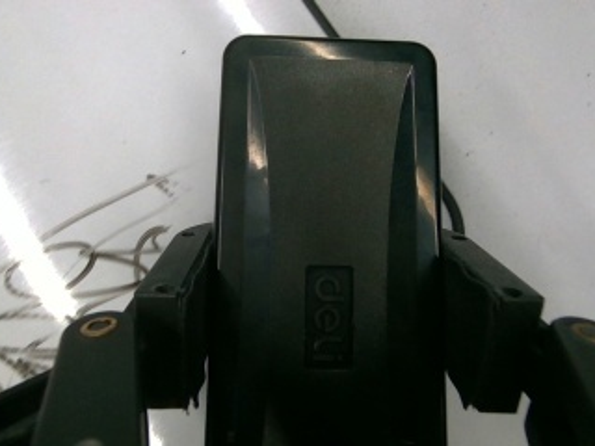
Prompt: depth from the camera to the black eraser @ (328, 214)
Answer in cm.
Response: 7.6 cm.

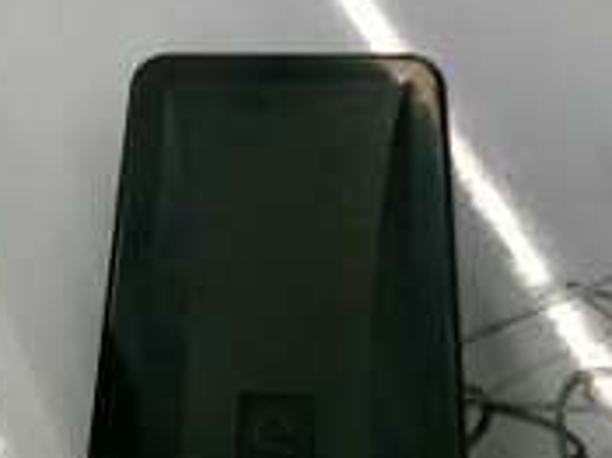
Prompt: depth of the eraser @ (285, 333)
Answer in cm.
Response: 10.5 cm.

